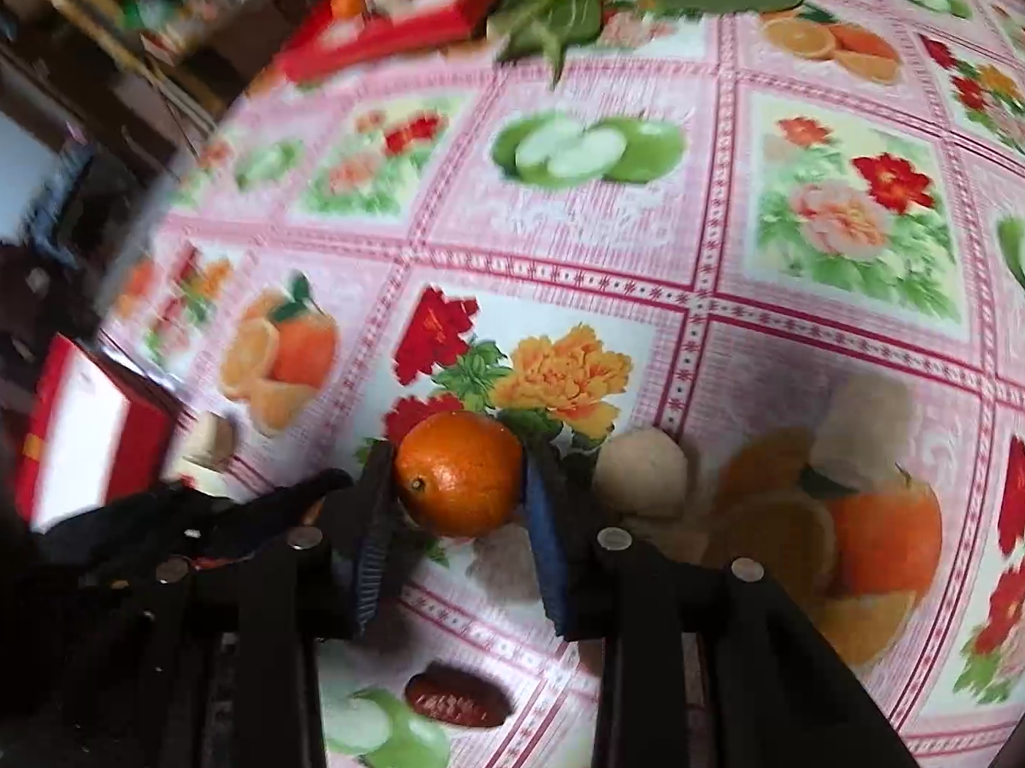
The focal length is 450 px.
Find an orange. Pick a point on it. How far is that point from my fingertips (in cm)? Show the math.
Where the fingertips would meet: pixel (459, 467), depth ≈ 12.9 cm
Orange: pixel (459, 465), depth ≈ 10.6 cm
Forward = object depth - fingertip depth = 10.6 - 12.9 = -2.3 cm
Right of the fingertips ≈ 0.0 cm
Down from the fingertips ≈ -0.7 cm
Straight-line distance = √(forward² + right² + down²) = √((-2.3)² + 0.0² + (-0.7)²) = 2.4 cm
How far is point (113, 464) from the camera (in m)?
0.19
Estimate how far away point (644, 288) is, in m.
0.14
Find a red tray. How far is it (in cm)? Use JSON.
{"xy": [308, 58], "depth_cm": 29.7}
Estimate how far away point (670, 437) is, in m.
0.12
